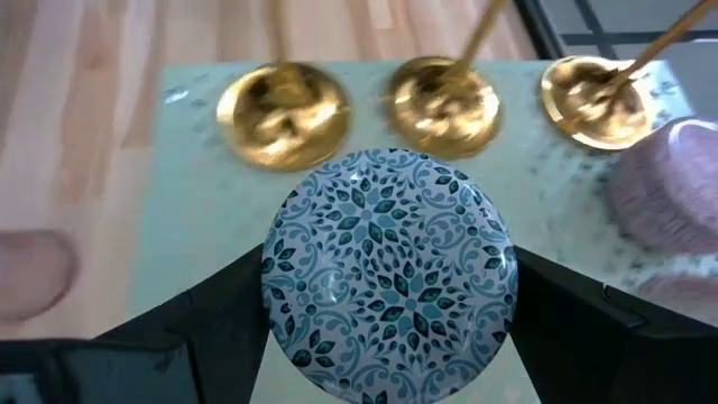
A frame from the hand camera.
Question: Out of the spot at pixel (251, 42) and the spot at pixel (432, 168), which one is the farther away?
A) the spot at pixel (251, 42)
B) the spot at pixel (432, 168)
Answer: A

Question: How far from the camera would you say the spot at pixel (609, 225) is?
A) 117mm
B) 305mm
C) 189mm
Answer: C

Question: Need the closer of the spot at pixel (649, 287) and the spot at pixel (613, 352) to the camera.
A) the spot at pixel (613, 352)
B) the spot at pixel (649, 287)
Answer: A

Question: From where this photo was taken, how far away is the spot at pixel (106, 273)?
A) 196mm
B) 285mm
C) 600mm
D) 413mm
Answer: B

